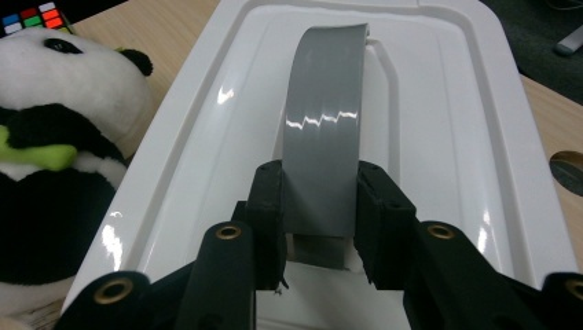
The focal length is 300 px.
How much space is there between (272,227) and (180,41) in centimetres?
36.6

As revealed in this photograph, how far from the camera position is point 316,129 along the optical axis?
0.113 metres

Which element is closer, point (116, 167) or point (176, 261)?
point (176, 261)

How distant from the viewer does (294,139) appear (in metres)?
0.115

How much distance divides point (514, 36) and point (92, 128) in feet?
5.516

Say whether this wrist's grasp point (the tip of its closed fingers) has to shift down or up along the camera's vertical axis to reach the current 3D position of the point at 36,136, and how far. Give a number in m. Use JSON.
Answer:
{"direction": "up", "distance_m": 0.022}

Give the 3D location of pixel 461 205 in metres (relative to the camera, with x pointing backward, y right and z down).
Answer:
(-0.178, 0.102, 0.025)

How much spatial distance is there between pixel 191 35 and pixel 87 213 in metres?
0.280

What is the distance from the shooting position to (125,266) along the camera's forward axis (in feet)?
0.489

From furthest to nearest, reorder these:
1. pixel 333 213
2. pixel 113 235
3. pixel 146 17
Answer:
pixel 146 17 > pixel 113 235 > pixel 333 213

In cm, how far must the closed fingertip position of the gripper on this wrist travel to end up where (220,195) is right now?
8.7

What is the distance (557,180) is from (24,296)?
414 millimetres

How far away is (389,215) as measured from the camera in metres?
0.077

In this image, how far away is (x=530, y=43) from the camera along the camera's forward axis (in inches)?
50.85

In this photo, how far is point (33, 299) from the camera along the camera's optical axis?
0.172m

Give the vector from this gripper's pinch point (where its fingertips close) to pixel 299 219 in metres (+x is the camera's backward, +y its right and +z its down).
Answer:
(-0.003, -0.006, 0.015)

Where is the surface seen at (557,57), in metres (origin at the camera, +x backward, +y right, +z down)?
(-1.246, 1.117, -0.451)

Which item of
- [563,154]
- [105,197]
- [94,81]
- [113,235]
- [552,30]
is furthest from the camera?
[552,30]

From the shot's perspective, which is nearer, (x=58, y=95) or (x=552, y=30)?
(x=58, y=95)

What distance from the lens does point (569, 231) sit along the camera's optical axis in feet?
0.792

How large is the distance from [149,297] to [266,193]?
3.8 cm

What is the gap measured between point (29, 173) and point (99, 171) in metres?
0.036

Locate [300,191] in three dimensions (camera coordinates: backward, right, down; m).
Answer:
(-0.113, 0.004, 0.010)

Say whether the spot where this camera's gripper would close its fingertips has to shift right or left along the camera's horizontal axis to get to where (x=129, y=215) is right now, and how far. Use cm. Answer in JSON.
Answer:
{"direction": "left", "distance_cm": 10.0}

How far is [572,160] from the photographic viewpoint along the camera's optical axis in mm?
283

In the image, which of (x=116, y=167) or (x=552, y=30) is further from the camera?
(x=552, y=30)

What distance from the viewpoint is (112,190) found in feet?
0.646
